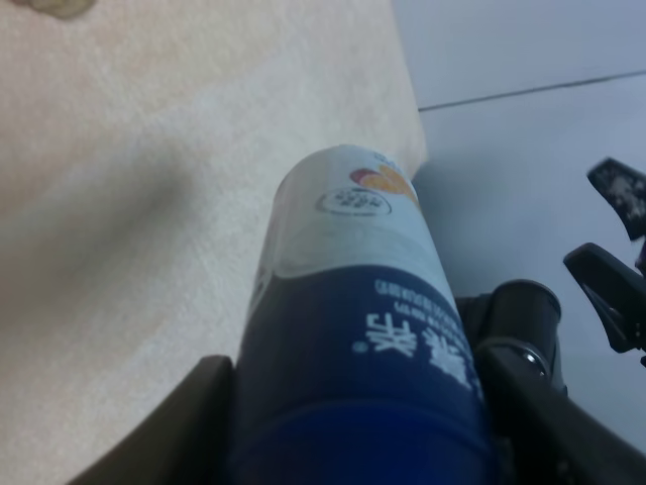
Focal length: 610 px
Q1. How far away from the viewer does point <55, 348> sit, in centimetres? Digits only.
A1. 31.1

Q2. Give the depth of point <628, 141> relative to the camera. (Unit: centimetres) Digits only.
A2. 71.7

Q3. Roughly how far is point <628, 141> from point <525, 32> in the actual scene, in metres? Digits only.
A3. 0.175

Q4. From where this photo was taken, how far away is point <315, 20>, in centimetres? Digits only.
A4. 55.0

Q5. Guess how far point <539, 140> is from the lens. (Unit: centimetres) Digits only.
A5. 75.9

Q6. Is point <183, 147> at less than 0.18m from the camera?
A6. No.

